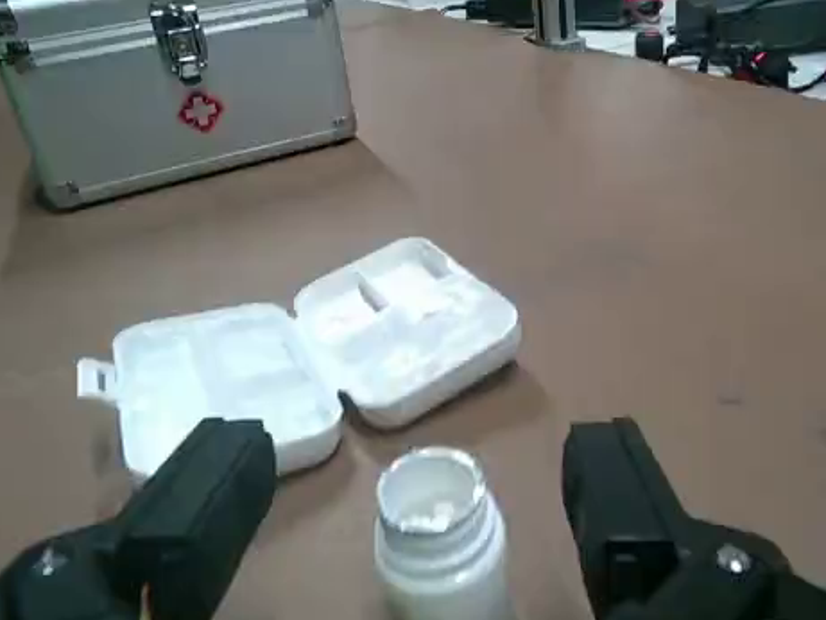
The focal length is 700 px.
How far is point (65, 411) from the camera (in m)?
0.30
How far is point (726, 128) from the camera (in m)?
0.53
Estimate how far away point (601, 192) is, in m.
0.45
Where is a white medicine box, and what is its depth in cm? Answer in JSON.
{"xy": [305, 362], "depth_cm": 28.9}
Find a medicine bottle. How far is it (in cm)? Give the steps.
Position in the image: (441, 551)
Edges: (375, 554), (505, 538)
Span in pixels = √((505 - 375)² + (554 - 538)²) = 131 px
Actual span ≈ 3.2 cm
Distance from the camera = focal length · actual span / span in pixels = 700 · 3.2 / 131 = 17.1 cm
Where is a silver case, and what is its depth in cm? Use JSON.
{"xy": [174, 76], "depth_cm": 52.5}
